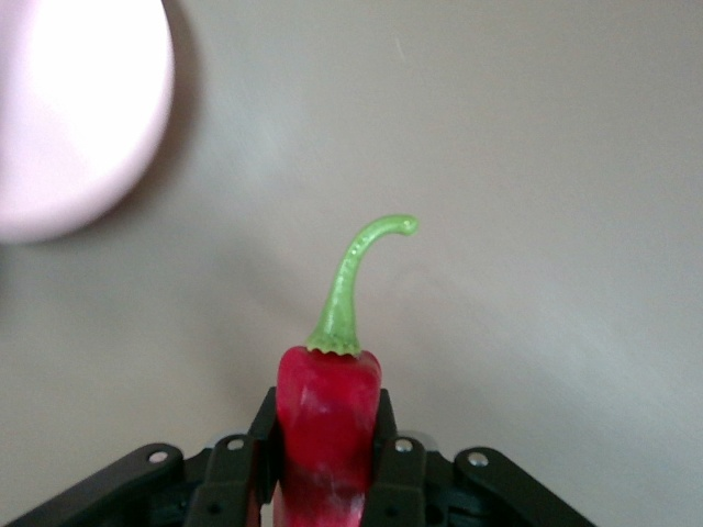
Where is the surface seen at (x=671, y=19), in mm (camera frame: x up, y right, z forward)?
(147, 187, 250)

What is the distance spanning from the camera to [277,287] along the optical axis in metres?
0.265

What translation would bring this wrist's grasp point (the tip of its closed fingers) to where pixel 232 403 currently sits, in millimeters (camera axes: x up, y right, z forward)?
(-24, -68, 105)

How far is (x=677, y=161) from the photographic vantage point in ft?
0.837

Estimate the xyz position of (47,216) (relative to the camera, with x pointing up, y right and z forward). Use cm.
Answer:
(3.0, -18.1, 24.8)

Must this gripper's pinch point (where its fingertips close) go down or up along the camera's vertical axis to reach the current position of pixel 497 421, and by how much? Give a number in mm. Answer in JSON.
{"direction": "down", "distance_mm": 34}

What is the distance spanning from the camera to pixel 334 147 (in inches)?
10.19

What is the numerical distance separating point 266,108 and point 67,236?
0.487 feet

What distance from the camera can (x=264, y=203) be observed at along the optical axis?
26.2 centimetres

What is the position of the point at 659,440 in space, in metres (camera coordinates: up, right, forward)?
(-0.109, 0.191, 0.265)

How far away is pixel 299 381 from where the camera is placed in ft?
0.424

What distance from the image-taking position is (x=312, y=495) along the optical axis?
12.5 cm

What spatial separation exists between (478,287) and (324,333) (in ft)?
0.478

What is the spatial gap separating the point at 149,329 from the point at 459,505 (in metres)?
0.226

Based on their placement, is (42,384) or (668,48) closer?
(668,48)

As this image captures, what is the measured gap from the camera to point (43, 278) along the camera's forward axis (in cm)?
26.7

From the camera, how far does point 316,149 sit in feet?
0.850

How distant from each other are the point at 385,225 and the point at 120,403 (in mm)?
225

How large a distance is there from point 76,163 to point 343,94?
16.5 centimetres

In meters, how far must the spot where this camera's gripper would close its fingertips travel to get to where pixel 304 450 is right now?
0.041

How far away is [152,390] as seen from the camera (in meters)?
0.270

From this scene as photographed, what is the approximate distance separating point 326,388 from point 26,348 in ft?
0.816

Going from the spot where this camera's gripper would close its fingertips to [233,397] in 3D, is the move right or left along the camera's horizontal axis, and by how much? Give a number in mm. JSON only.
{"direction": "left", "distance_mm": 67}

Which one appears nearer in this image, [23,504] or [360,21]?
[360,21]

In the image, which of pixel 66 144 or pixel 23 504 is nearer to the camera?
pixel 66 144
